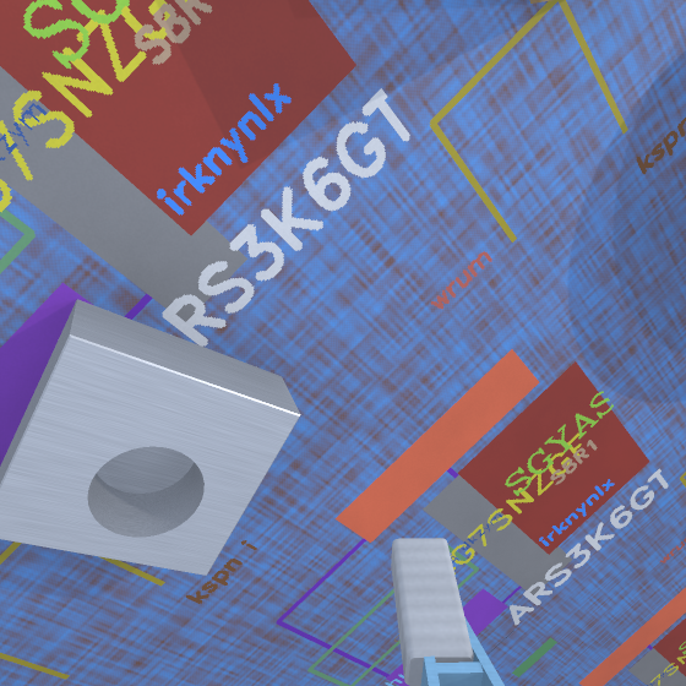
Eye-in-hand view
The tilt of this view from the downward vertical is 31°.
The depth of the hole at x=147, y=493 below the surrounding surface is 23 millimeters.
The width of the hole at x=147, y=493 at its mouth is 36 millimeters.
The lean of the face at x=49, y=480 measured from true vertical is 90°.
